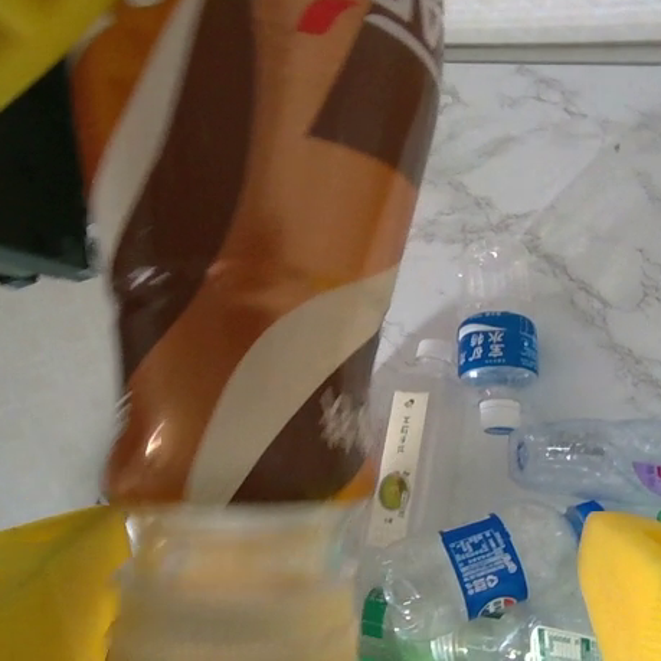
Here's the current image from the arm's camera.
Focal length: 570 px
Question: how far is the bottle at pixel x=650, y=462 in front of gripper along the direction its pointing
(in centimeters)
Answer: Around 21.1 cm to go.

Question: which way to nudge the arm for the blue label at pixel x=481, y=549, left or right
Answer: Right, judging by the image.

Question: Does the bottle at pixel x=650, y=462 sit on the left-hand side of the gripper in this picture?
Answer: No.

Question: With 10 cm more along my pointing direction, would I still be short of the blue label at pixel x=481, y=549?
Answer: Yes.

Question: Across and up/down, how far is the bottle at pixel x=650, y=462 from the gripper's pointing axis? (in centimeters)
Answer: It's 18.2 cm right and 15.3 cm down in the gripper's frame.

